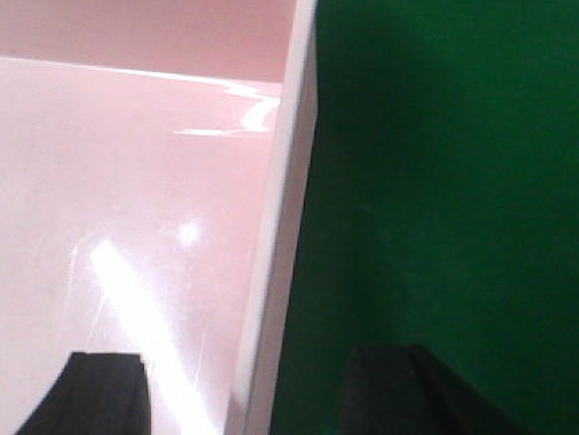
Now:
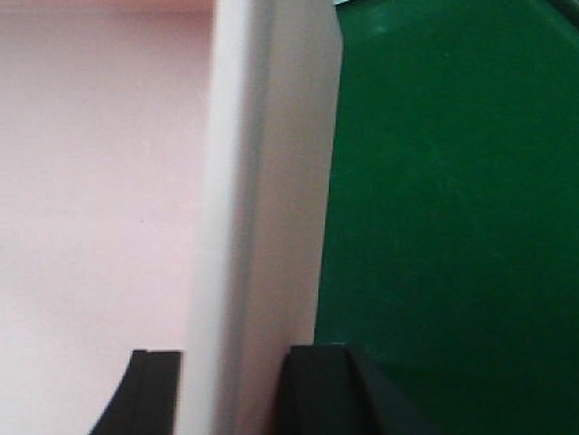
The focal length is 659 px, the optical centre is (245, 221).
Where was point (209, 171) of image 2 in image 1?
moved
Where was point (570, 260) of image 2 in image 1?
[525, 209]
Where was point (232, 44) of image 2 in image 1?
moved
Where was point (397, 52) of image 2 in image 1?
out of view
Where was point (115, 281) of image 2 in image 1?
out of view
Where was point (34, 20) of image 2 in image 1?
out of view
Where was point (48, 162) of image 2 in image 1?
out of view
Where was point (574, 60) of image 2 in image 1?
out of view
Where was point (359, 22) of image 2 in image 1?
out of view
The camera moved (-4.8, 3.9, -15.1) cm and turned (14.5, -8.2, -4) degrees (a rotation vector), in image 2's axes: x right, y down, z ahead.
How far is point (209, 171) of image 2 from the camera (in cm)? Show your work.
In image 1: it moved, so can't triangulate
Depth by eye ≈ 8.8 cm
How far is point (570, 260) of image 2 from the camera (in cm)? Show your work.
In image 1: (525, 209)
Lens distortion: small
Without the rotation = (525, 209) rotated by (-14.5, 8.2, 4) degrees = (651, 410)
Parallax in y = 410 - 260 = 150 px
Pixels from centre = 410 - 221 = 189 px
Depth = (focal length · move down - pixels from centre · move ahead) / parallax = (659 · 3.9 - 189 · (-15.1)) / 150 = (2570.1 - (-2853.9)) / 150 = 5424 / 150 = 36.2 cm
